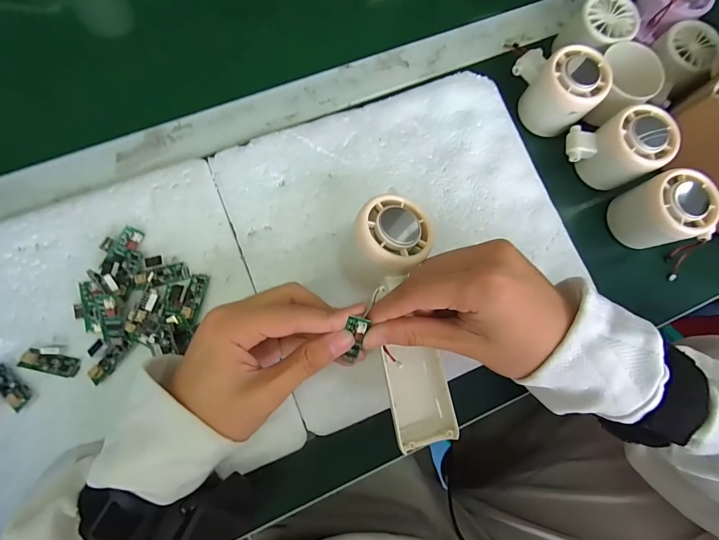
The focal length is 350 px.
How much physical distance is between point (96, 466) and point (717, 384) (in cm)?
34.1

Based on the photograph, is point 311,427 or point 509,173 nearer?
point 311,427

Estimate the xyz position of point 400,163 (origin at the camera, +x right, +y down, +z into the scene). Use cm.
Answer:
(3.6, -9.5, 31.2)

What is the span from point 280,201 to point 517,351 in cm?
21.3

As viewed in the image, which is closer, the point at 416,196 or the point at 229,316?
the point at 229,316

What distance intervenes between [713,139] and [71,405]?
1.751ft

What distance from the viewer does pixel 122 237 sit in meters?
0.269

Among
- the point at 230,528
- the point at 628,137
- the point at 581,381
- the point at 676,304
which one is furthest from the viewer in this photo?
the point at 676,304

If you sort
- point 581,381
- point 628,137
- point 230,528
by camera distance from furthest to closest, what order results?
point 628,137, point 230,528, point 581,381

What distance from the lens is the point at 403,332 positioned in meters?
0.216

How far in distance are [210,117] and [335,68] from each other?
0.126 metres

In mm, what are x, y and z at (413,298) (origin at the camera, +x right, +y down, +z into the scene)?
(32, 17, 206)

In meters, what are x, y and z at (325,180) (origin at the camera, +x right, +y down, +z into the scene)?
(-0.029, -0.078, 0.303)

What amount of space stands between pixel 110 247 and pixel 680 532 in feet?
1.534

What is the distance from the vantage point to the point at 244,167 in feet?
0.975

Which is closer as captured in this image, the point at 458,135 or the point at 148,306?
the point at 148,306

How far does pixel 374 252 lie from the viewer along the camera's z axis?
23.0cm

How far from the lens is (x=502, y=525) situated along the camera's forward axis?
0.353m

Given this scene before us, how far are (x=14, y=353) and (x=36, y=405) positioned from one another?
0.140 ft

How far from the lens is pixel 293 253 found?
0.290 metres

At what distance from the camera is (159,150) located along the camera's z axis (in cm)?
30.5

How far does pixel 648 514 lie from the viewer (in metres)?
0.269

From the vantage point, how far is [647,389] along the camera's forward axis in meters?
0.188
